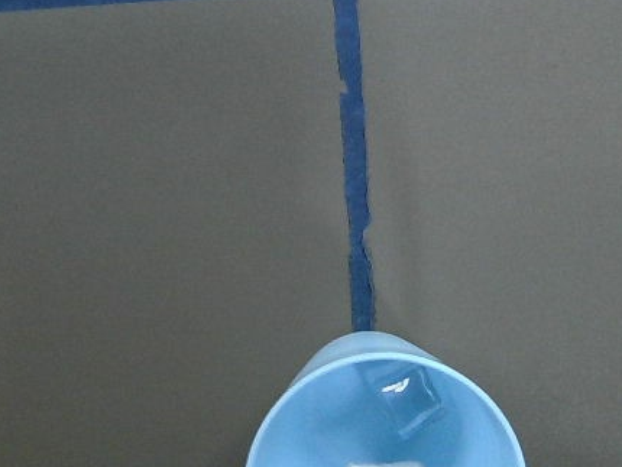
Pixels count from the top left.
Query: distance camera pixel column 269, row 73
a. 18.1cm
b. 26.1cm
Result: b. 26.1cm
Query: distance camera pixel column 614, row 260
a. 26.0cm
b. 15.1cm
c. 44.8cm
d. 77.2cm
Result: a. 26.0cm
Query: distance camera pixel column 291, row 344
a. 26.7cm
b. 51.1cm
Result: a. 26.7cm
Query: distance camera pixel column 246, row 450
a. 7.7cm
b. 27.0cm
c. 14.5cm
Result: b. 27.0cm
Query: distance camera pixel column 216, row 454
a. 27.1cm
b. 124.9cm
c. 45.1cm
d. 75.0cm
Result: a. 27.1cm
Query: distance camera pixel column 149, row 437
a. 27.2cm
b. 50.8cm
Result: a. 27.2cm
